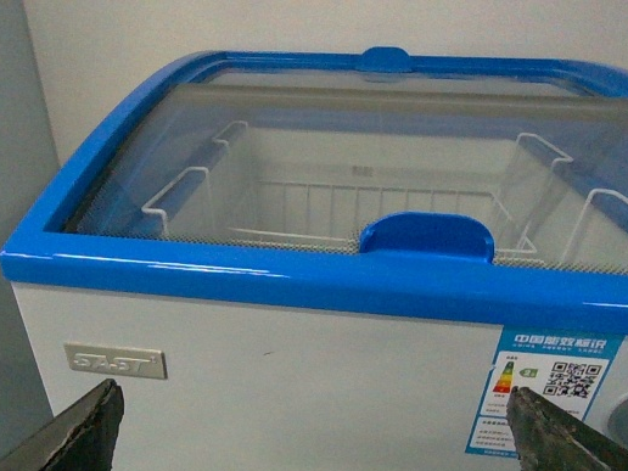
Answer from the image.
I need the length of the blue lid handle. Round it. 7 centimetres
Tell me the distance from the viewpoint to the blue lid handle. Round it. 28 centimetres
